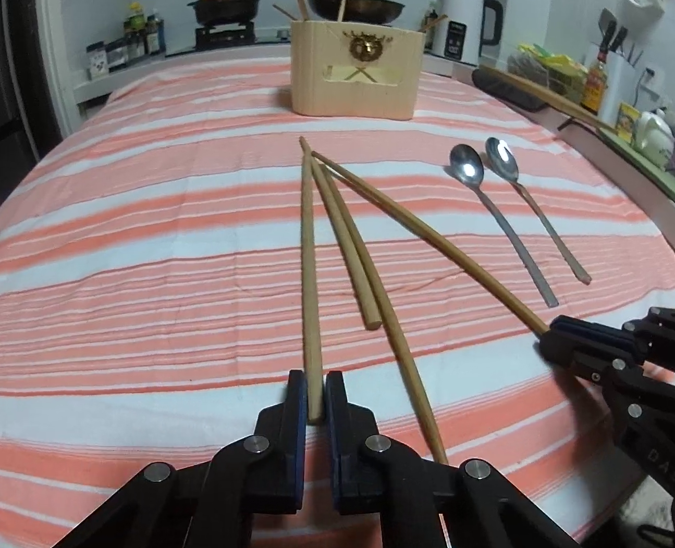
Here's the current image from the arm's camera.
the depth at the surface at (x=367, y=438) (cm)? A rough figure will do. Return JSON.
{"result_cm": 8}

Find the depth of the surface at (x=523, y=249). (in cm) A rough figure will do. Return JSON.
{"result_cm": 21}

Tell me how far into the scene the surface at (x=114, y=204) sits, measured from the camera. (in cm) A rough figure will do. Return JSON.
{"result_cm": 21}

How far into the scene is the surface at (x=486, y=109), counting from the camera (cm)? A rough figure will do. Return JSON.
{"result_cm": 50}

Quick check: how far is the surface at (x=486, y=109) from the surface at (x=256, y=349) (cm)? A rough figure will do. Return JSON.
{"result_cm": 59}

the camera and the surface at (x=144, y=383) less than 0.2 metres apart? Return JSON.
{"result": true}

